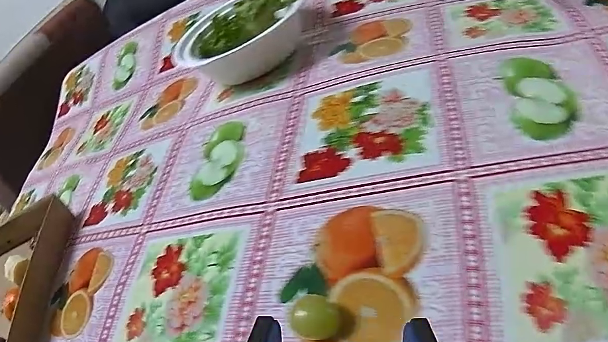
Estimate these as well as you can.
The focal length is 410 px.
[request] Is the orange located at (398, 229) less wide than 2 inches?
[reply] Yes
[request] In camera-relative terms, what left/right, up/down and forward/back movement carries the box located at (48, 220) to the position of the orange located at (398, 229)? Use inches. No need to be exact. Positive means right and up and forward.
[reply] +13, +0, -4
